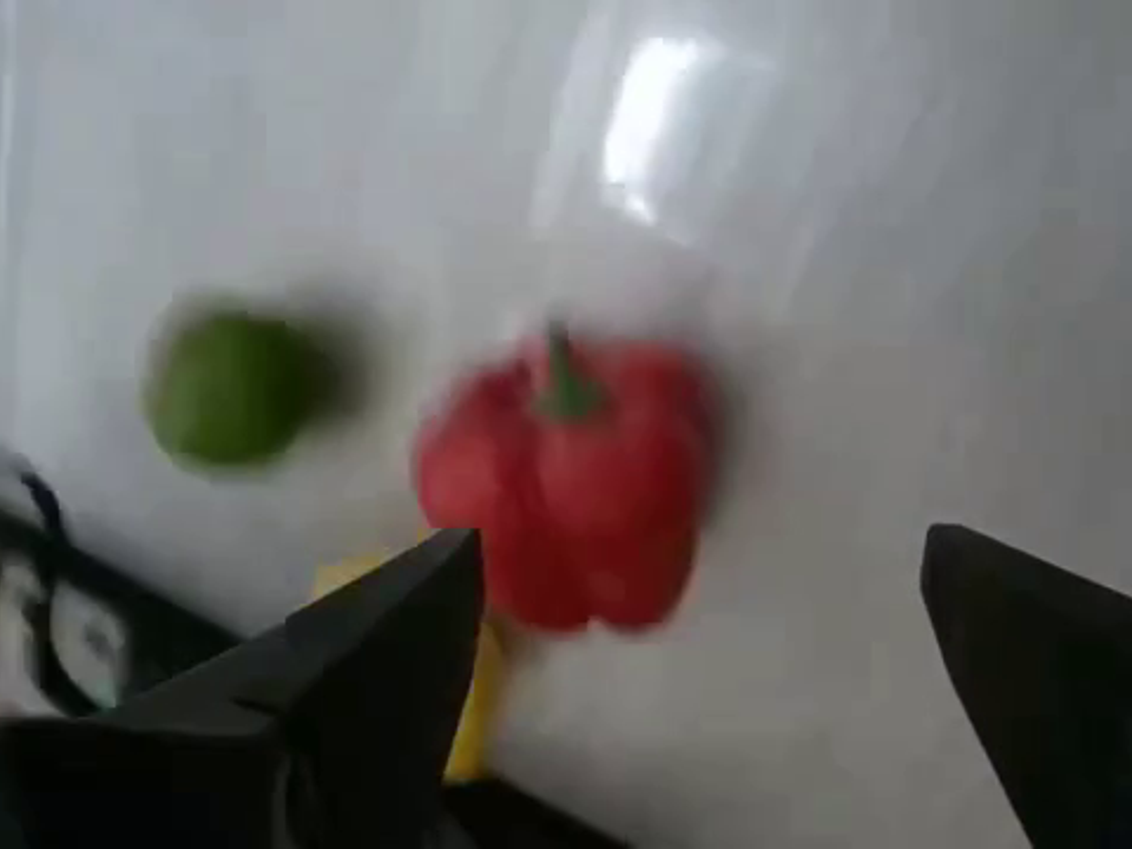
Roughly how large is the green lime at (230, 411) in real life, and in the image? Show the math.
Real size ~ 4.1 cm
Opposite edges: (218, 464), (252, 315)
Size in the image = sqrt((252 - 218)**2 + (464 - 315)**2) = 153 px
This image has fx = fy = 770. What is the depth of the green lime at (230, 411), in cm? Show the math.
Distance = focal length * real size / size in the image = 770 * 4.1 / 153 = 20.6 cm
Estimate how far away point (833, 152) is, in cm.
19.7
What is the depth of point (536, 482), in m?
0.162
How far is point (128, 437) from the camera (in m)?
0.279
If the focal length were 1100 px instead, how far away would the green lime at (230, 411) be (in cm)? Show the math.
Distance = focal length * real size / size in the image = 1100 * 4.1 / 153 = 29.5 cm
